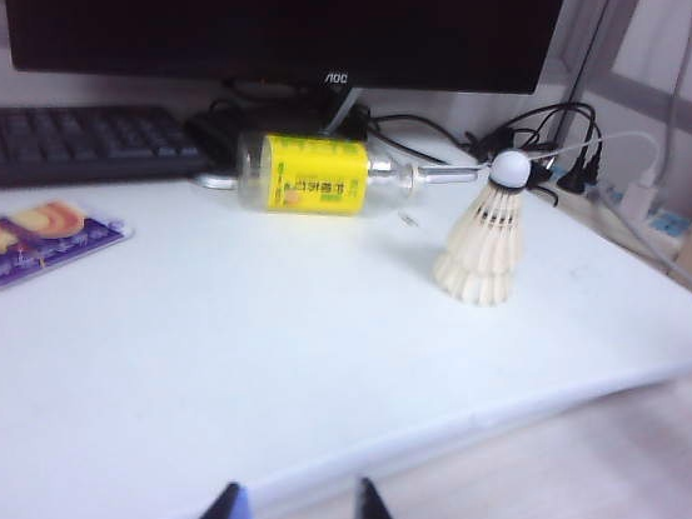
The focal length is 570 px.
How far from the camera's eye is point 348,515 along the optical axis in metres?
0.317

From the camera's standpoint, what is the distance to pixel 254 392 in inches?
12.07

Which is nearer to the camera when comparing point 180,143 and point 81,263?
point 81,263

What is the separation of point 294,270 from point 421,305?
3.78 inches

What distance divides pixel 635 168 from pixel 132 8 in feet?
2.198

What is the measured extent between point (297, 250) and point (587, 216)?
1.467ft

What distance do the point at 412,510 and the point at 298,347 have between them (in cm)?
11.6

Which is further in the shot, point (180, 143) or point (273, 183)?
point (180, 143)

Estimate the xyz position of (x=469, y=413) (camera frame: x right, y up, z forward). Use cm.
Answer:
(7.1, -8.9, 32.4)

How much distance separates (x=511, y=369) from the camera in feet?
1.194

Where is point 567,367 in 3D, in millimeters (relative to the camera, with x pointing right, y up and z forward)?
(148, -72, 377)

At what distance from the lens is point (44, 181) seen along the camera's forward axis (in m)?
0.449

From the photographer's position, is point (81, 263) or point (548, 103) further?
point (548, 103)

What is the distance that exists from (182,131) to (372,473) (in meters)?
0.364

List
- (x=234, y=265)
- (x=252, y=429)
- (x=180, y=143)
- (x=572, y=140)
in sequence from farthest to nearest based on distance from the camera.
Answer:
(x=572, y=140) → (x=180, y=143) → (x=234, y=265) → (x=252, y=429)

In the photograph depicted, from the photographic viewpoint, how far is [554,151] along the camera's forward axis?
2.714 ft

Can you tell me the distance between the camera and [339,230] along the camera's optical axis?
19.13 inches

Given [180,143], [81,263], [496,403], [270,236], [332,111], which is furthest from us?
[332,111]

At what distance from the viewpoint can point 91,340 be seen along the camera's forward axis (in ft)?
1.047

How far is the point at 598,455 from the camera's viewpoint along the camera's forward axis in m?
0.392

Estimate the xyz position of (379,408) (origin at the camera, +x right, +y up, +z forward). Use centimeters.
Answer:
(1.9, -8.3, 31.3)

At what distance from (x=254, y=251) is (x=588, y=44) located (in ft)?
2.229

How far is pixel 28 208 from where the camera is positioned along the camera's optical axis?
42.2cm
